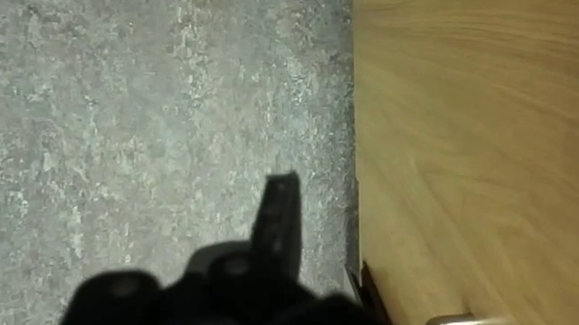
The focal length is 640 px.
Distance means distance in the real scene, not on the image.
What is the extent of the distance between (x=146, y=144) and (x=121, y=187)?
0.069 meters

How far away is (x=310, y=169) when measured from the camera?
0.902m

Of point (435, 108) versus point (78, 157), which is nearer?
point (435, 108)

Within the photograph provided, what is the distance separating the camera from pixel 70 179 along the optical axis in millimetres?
888

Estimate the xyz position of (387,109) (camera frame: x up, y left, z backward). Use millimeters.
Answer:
(50, -92, -596)

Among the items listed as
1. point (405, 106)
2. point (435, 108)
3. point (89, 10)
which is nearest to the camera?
point (435, 108)

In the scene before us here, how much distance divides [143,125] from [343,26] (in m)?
0.299

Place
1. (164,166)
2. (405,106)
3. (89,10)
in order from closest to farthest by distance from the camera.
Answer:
(405,106), (89,10), (164,166)

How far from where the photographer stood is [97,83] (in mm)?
859

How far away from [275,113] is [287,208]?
741mm

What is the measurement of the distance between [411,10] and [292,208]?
1.281 feet

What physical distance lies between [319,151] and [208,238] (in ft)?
0.645

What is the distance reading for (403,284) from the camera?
0.603 m

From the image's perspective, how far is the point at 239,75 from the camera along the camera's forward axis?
866 mm

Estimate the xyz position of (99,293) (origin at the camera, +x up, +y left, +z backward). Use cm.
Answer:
(-2.1, 3.1, -11.1)

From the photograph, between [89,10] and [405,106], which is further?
[89,10]

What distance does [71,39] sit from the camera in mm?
844

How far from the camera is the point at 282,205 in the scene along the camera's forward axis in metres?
0.144

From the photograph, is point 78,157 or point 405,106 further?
point 78,157

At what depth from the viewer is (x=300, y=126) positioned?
887mm

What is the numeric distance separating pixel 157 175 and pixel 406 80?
1.524 ft

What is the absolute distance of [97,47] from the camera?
2.781 ft

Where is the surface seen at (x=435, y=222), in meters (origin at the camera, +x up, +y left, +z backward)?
(-0.045, -0.111, -0.482)
